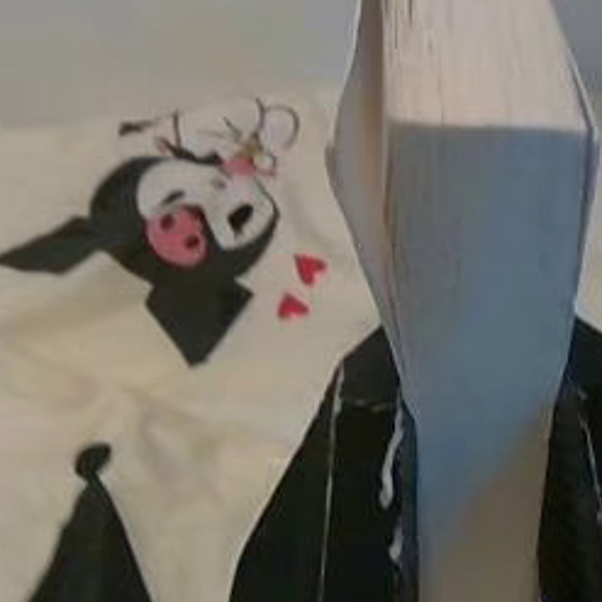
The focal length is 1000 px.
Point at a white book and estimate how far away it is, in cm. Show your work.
Pixel: (466, 149)
Edge pixels: (365, 261), (583, 241)
Apparent size = √((583 − 365)² + (261 − 241)²) = 219 px
Physical size ≈ 1.8 cm
Depth = focal length × physical size / apparent size = 1000 × 1.8 / 219 = 8.2 cm
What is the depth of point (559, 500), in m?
0.080
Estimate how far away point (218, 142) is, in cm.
74.3
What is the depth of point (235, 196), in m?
0.705
